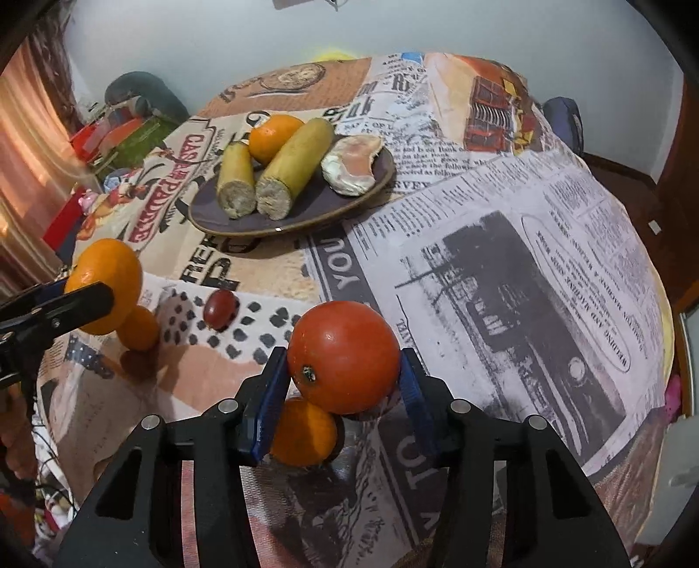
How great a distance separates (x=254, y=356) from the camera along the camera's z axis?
15.0 cm

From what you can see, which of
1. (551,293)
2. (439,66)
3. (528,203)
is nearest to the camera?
(551,293)

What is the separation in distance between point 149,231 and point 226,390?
25.1 centimetres

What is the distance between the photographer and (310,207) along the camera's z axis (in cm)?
20.8

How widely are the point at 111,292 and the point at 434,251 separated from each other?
0.196m

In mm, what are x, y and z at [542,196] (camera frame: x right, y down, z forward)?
(167, -77, 170)

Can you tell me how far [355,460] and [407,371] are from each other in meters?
0.056

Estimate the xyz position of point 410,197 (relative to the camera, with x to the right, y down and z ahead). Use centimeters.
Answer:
(5.4, -7.2, 19.9)

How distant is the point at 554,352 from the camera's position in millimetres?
115

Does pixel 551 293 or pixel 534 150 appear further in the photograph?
pixel 534 150

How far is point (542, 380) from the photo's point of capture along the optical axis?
109 millimetres

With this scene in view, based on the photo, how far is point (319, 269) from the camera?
0.176 m

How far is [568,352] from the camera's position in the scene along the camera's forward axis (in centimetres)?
11.2

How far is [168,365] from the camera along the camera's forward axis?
15.7 cm

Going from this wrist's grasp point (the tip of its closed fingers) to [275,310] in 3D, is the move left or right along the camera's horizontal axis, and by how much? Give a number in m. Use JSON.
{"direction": "left", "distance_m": 0.042}

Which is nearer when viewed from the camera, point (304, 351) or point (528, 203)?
point (304, 351)

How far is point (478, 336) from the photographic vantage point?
0.134 meters

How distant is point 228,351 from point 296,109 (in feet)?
1.301

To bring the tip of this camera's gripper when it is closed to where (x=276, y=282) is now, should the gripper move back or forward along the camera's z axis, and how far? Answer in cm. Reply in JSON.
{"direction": "forward", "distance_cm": 4.7}

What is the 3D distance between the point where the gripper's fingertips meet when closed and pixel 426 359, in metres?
0.044

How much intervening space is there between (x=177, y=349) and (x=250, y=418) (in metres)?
0.127

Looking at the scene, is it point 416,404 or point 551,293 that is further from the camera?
point 551,293

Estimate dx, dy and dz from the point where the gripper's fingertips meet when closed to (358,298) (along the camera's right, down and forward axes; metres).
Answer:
(0.009, -0.031, 0.034)

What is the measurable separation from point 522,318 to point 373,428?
10.4 cm

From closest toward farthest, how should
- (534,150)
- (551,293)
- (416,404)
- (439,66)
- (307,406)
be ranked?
(416,404) → (307,406) → (551,293) → (534,150) → (439,66)

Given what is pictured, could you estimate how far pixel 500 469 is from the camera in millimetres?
92

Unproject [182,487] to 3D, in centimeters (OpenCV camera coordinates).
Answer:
(-9.2, 11.5, 10.4)
